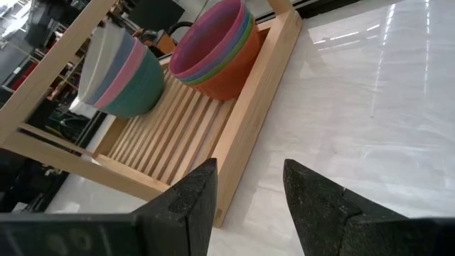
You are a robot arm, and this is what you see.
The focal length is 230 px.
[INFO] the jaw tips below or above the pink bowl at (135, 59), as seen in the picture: below
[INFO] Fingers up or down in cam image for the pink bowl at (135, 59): up
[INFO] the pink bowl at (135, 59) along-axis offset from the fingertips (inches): 11.9
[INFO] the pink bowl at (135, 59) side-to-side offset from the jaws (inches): left by 6.7
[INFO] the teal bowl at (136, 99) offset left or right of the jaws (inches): left by 6.9
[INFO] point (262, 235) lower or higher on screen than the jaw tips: lower
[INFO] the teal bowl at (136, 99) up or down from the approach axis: down
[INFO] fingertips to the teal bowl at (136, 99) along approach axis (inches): 11.8
